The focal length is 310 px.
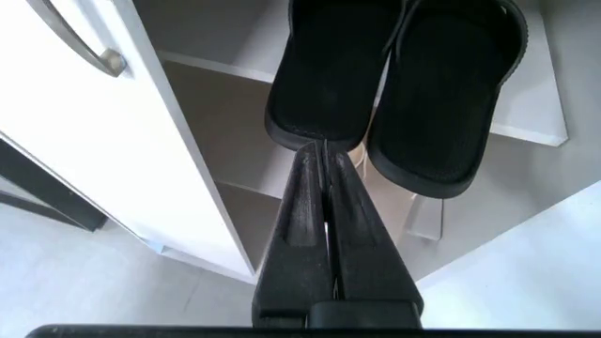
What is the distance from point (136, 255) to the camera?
0.758 metres

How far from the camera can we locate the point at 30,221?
0.812 meters

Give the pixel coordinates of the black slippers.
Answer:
(329,66)

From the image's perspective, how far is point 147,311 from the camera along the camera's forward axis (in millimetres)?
706
